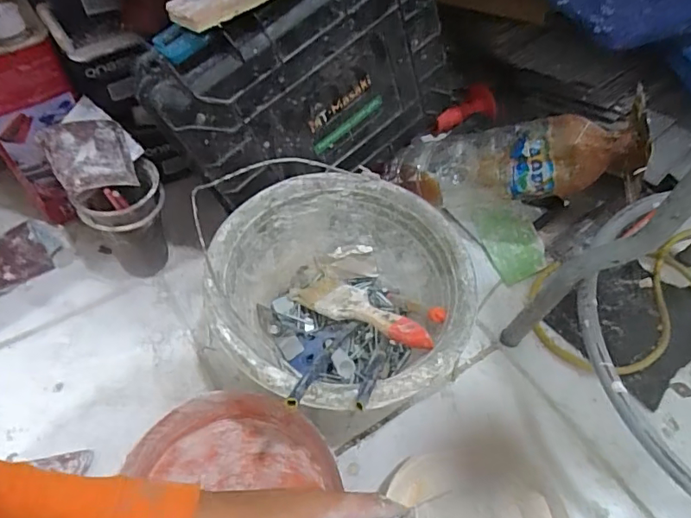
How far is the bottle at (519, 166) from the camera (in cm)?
61.0
